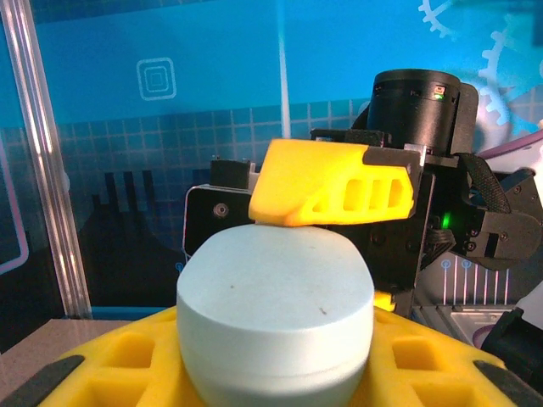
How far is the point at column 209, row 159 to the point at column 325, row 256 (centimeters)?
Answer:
I get 59.6 cm.
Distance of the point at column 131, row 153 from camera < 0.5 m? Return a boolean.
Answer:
false
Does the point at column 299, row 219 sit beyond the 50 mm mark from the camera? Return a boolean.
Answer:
true
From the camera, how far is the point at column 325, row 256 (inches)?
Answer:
Depth: 3.1 in.
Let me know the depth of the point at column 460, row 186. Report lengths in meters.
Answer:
It's roughly 0.231 m from the lens.
